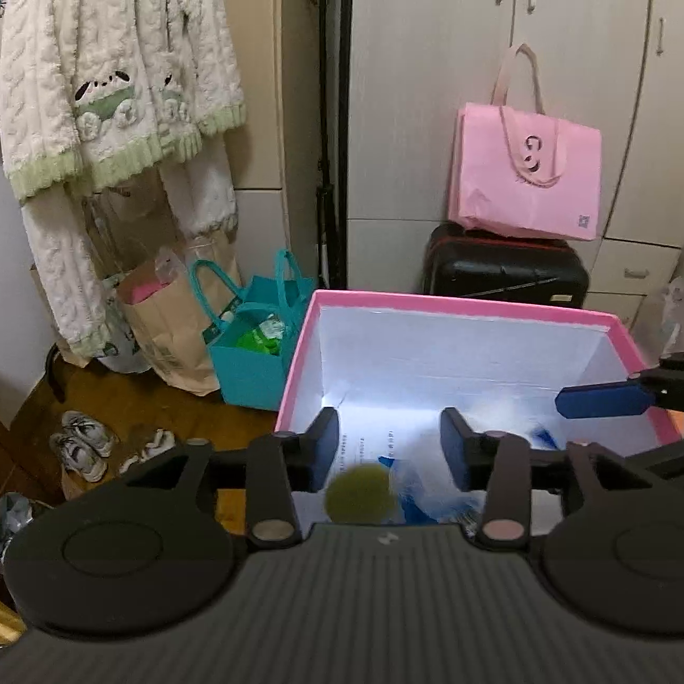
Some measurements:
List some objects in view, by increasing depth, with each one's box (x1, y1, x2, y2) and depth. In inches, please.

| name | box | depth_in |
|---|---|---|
| pink and white box | [276, 290, 679, 534] | 10.7 |
| pink tote bag | [448, 44, 602, 240] | 28.8 |
| black suitcase | [423, 223, 589, 308] | 30.4 |
| brown paper bag | [118, 232, 240, 396] | 31.3 |
| gray shoe | [49, 432, 107, 483] | 31.7 |
| colorful gift bag | [189, 250, 316, 410] | 32.1 |
| clear plastic bag | [155, 245, 187, 285] | 33.3 |
| gray shoe | [61, 410, 116, 458] | 34.7 |
| brown paper bag | [30, 264, 90, 368] | 37.4 |

